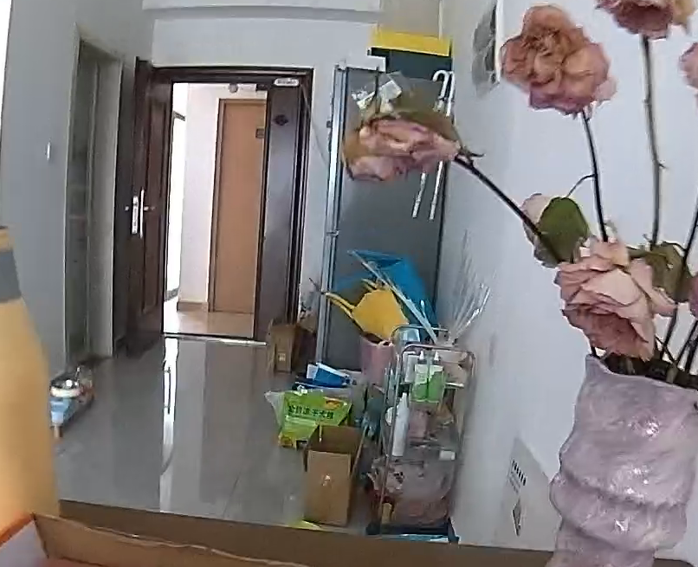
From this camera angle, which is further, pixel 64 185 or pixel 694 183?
pixel 64 185

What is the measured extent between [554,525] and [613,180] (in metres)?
0.67

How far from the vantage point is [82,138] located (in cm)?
366.9

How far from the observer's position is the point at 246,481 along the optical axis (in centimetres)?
255.0

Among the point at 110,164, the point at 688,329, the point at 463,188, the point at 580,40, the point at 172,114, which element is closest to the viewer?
the point at 580,40

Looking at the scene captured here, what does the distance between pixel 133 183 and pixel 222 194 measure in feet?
3.21

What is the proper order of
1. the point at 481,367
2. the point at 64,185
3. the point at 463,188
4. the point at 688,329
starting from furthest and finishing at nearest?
1. the point at 64,185
2. the point at 463,188
3. the point at 481,367
4. the point at 688,329

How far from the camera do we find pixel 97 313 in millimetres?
4039

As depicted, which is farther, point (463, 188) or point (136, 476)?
point (463, 188)

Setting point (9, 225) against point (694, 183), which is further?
point (9, 225)

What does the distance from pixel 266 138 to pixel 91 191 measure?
1.48 meters

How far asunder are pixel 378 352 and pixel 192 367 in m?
1.89

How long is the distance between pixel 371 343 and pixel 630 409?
7.524 ft

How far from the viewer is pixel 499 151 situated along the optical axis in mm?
2085

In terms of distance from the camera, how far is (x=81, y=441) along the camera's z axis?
2784 millimetres

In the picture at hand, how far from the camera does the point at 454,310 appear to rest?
259.9cm

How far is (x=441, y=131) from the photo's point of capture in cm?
41.3

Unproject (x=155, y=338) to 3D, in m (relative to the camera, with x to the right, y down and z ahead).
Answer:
(-1.446, 0.386, 4.694)

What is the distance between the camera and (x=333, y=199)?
3.13 meters

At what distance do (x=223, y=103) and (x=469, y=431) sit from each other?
379.9 cm

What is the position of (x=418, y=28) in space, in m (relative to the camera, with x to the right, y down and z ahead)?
(0.442, -1.529, 3.622)

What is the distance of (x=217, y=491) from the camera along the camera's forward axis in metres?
2.45

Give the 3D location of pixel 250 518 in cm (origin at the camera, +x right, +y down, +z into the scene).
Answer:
(-35.8, 86.1, 224.7)
